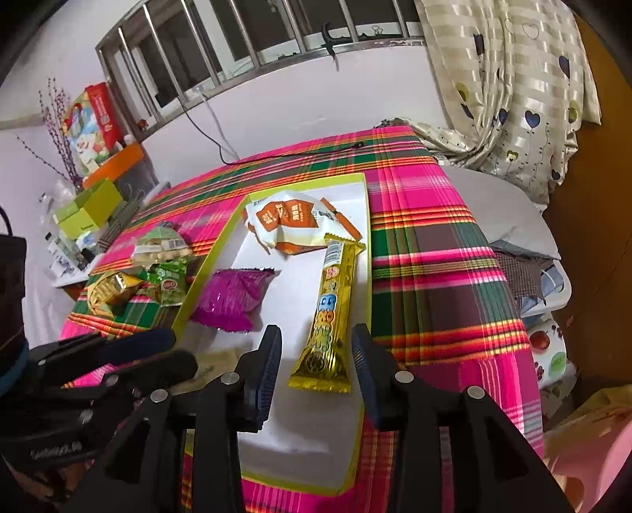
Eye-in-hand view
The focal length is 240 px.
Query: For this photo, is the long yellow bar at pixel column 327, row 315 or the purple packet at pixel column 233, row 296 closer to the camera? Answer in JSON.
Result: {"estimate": "long yellow bar"}
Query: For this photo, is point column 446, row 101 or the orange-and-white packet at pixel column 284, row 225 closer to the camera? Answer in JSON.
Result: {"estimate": "orange-and-white packet at pixel column 284, row 225"}
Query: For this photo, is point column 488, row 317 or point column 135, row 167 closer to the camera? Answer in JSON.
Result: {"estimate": "point column 488, row 317"}
